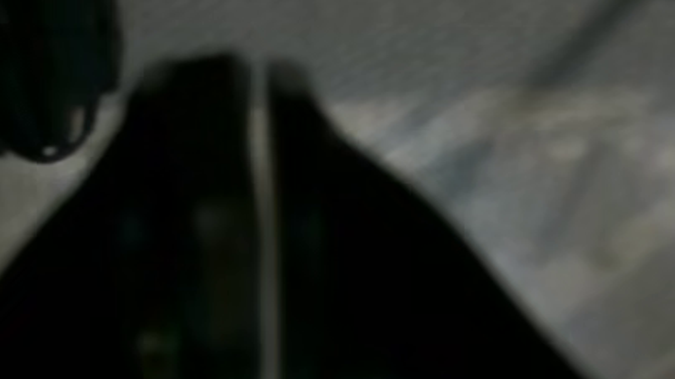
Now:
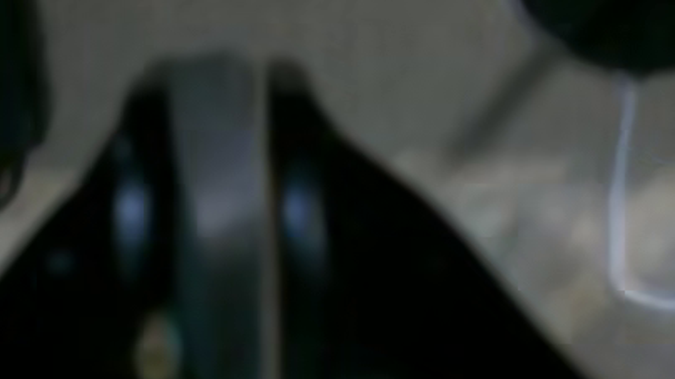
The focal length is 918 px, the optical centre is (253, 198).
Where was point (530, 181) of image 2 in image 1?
[612, 111]
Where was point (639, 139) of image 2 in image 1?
out of view
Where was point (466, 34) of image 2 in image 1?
out of view
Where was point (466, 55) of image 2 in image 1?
out of view
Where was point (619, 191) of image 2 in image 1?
out of view
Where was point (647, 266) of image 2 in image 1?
out of view
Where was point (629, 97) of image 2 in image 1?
out of view
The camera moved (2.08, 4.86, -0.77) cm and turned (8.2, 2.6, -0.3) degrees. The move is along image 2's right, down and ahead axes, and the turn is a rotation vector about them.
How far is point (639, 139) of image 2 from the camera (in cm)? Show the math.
Same point in image 1: out of view, so can't triangulate
Estimated depth ≈ 66.6 cm
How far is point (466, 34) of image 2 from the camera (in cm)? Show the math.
Same point in image 1: out of view, so can't triangulate
Estimated depth ≈ 60.7 cm
